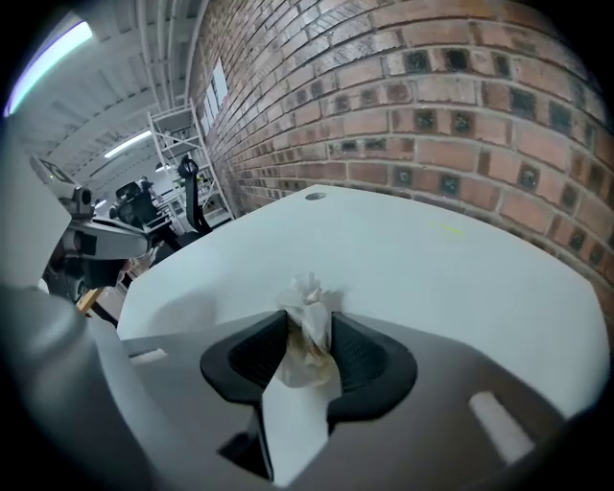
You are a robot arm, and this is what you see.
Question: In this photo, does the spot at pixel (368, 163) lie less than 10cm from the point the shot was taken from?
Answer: no

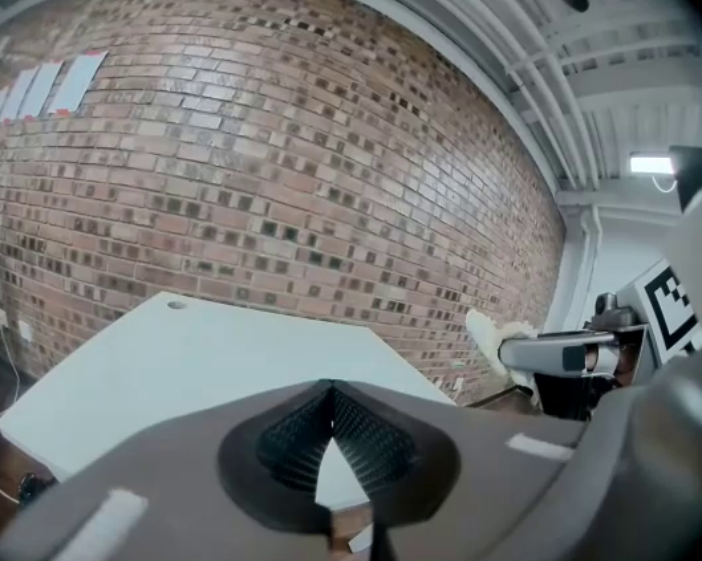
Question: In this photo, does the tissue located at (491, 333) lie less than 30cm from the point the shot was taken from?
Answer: yes

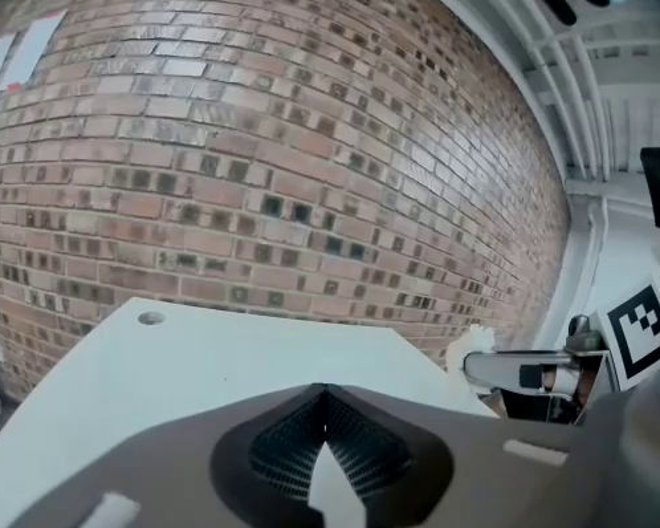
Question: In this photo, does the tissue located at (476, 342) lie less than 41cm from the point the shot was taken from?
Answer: yes

